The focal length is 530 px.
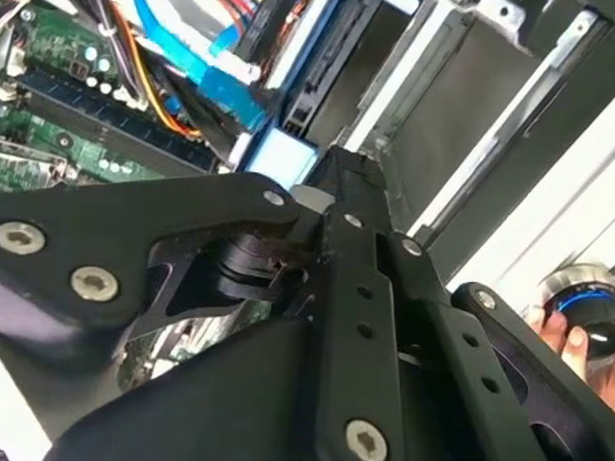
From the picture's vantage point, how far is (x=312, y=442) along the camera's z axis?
61 mm

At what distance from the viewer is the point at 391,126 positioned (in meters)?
0.371

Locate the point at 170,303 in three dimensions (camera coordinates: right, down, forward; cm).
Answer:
(-2.7, 1.4, 10.4)

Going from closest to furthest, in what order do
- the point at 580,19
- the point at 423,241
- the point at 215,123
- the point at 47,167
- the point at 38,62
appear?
the point at 580,19 → the point at 423,241 → the point at 215,123 → the point at 38,62 → the point at 47,167

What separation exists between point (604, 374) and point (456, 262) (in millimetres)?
332

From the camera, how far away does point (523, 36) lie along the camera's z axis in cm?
18.1

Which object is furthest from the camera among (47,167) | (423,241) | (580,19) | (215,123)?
(47,167)

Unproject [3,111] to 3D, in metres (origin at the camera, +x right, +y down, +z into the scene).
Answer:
(-0.206, -0.081, 0.356)

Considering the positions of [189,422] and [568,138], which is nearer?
[189,422]

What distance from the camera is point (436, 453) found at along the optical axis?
76 millimetres

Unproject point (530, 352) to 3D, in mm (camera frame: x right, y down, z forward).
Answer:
(45, 24, 106)

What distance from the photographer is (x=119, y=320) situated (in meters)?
0.068

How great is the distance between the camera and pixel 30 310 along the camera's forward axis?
0.064 meters

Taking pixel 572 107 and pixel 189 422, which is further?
pixel 572 107

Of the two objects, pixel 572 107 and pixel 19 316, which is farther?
pixel 572 107

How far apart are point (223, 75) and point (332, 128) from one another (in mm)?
57

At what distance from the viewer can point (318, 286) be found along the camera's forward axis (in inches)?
3.64

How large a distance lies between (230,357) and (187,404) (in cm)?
1.1

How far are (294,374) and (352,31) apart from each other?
0.488 feet

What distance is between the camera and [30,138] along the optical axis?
14.43 inches

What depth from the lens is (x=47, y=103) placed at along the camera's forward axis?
336 millimetres

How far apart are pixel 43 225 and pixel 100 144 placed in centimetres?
31.2

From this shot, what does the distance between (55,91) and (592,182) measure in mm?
383
